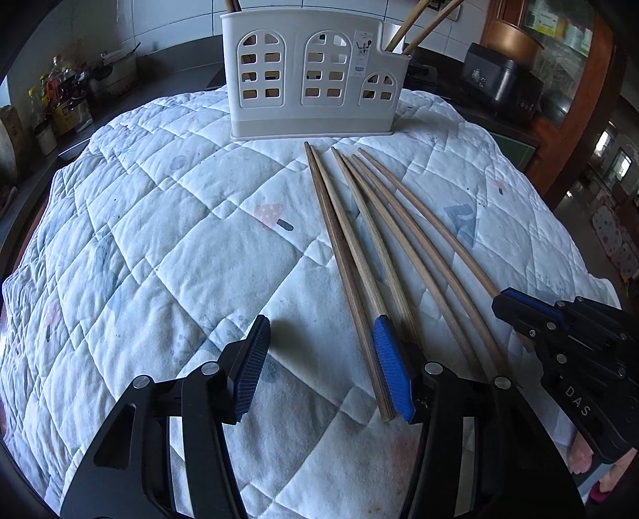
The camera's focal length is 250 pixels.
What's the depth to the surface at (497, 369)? around 4.6 inches
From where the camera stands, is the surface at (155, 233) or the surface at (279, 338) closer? the surface at (279, 338)
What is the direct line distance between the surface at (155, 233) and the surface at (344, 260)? around 5.5 inches
